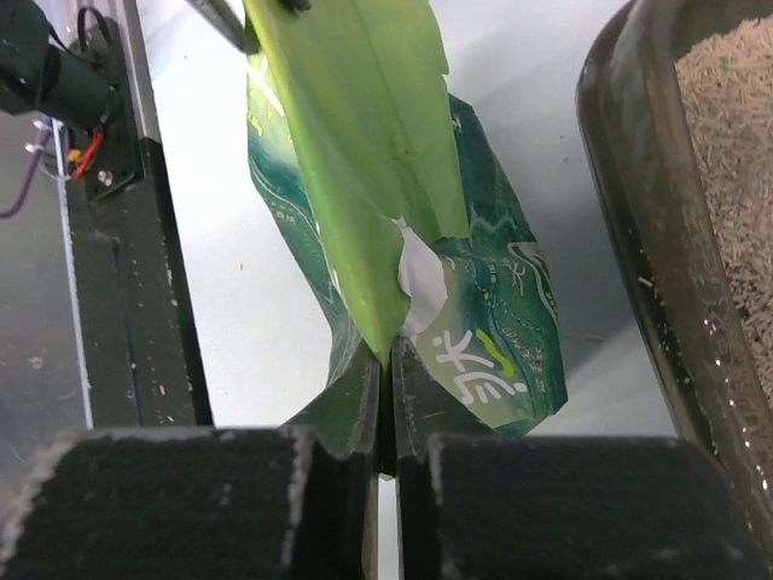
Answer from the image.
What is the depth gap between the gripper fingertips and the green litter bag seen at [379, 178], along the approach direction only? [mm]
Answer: Approximately 51 millimetres.
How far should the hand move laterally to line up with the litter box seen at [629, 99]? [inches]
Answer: 4.2 inches right.
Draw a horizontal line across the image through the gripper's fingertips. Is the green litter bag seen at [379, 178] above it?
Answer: Yes.
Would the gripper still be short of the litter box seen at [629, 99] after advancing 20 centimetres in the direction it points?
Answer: No.
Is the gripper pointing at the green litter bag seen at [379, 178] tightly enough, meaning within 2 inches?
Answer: Yes.
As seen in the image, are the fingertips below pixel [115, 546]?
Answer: No.
